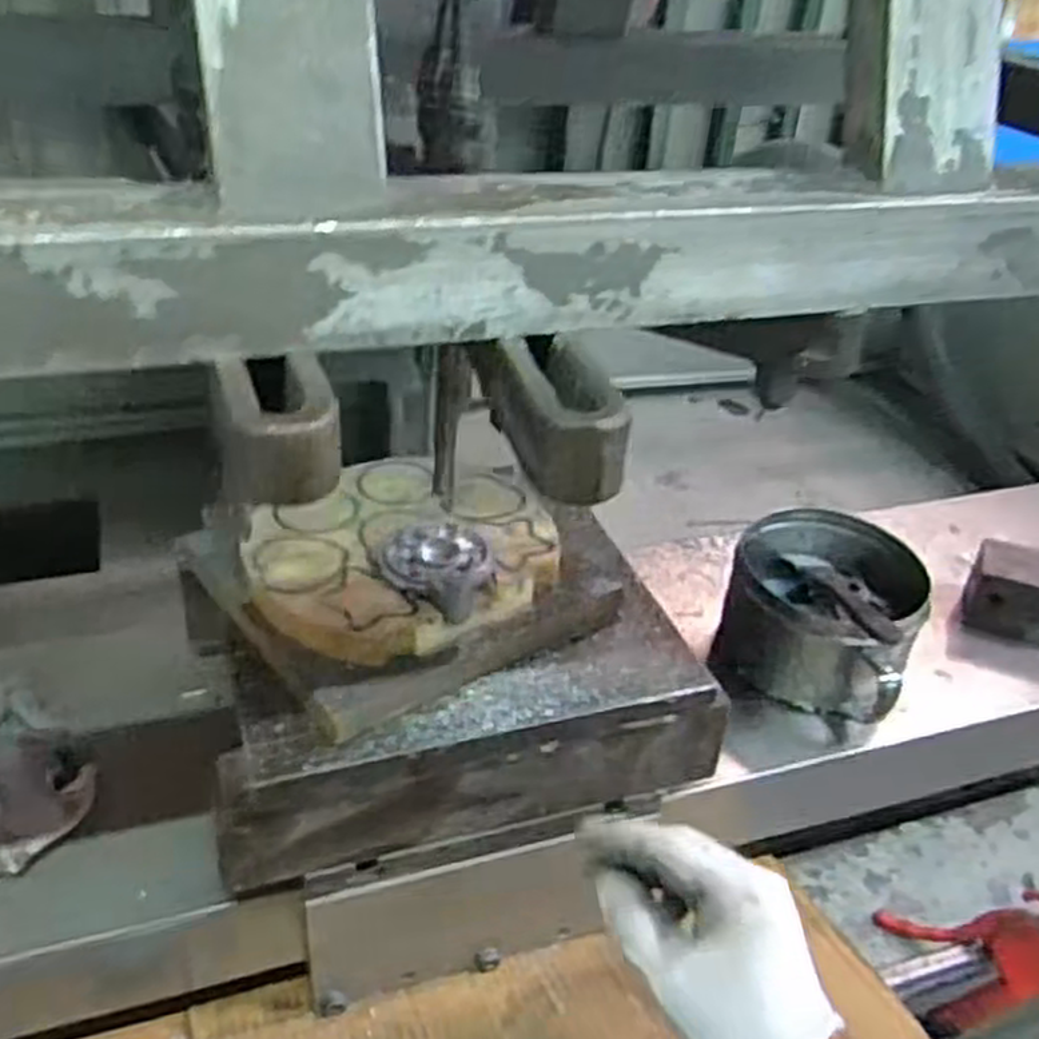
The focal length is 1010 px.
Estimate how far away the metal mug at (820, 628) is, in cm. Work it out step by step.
Endpoints: (733, 554), (927, 618)
Physical size ≈ 14.9 cm
Apparent size = √((927 - 733)² + (618 - 554)²) = 204 px
Distance = focal length × physical size / apparent size = 1010 × 14.9 / 204 = 73.8 cm
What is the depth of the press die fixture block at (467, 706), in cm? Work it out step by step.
Endpoints: (216, 813), (724, 691)
Physical size ≈ 30.9 cm
Apparent size = √((724 - 216)² + (813 - 691)²) = 522 px
Distance = focal length × physical size / apparent size = 1010 × 30.9 / 522 = 59.8 cm
